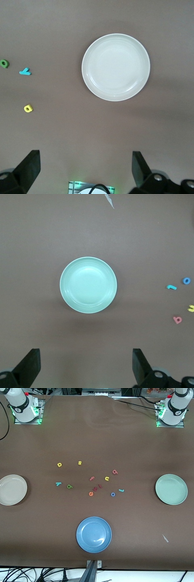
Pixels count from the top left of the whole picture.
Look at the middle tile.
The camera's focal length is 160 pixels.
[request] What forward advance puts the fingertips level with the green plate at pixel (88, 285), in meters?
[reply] ~0.404 m.
